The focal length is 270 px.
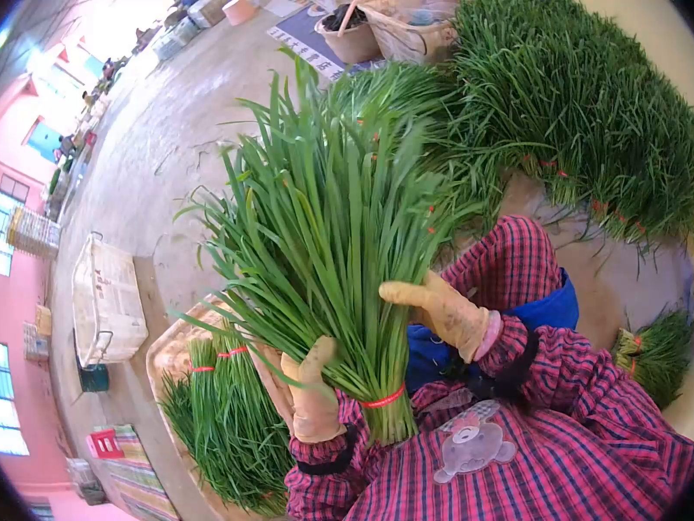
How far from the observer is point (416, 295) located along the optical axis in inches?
10.61

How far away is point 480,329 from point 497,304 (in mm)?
131

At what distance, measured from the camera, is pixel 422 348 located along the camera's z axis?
43.0cm

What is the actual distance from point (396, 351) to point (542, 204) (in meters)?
0.766

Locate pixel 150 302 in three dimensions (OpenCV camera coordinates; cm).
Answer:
(-107.6, 23.5, 115.9)

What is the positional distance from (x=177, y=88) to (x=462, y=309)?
2.909 m

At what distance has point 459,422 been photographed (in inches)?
9.70

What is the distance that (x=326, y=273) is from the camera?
281 millimetres

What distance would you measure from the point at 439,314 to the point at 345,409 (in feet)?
1.043

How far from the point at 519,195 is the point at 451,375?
24.81 inches

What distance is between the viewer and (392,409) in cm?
31.8

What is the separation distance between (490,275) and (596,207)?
0.662 m

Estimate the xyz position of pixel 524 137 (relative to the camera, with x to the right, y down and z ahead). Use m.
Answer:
(0.511, -0.351, 0.582)

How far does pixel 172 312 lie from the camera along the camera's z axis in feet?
3.604

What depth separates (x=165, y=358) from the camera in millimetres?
689

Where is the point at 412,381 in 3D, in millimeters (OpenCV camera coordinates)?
(118, 220, 437)

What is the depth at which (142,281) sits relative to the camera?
1.194 meters

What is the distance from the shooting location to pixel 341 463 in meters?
0.305
